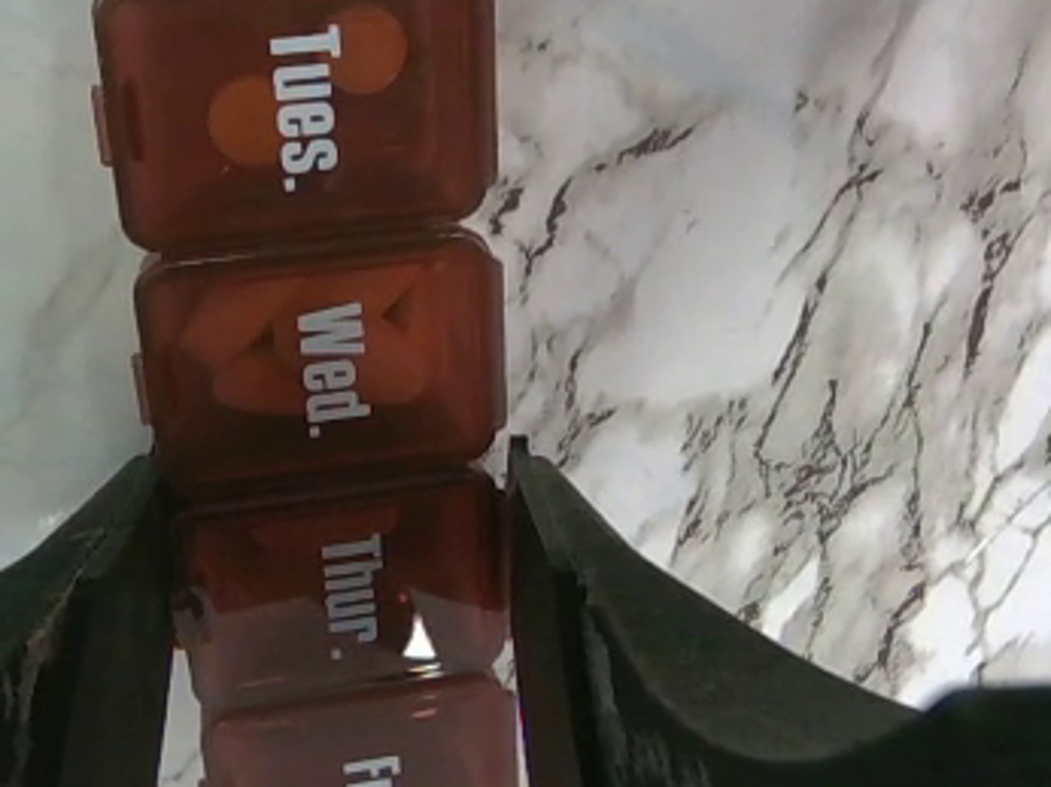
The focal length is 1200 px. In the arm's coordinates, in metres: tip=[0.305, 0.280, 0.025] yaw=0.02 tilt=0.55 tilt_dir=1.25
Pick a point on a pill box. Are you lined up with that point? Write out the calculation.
Pill box: pixel (280, 104)
Spot straight below the gripper: (345, 483)
Error right in the picture ≈ -0.008 m
Error up in the picture ≈ 0.050 m
Picture right, in the arm's axes = (cos(yaw), sin(yaw)) = (cos(0.02), sin(0.02)) = (1.000, 0.020)
Picture up, in the arm's axes = (-sin(yaw), cos(yaw)) = (-0.020, 1.000)
Move = error right × picture right + error up × picture up = -0.008 × (1.000, 0.020) + 0.050 × (-0.020, 1.000) = (-0.009, 0.050) m
New position = tip + move = (0.305, 0.280) + (-0.009, 0.050) = (0.296, 0.330) m
Length of the move = √((-0.009)² + 0.050²) = 0.051 m
Lined up (within 0.02 m)? 0.051 ≥ 0.02, so no
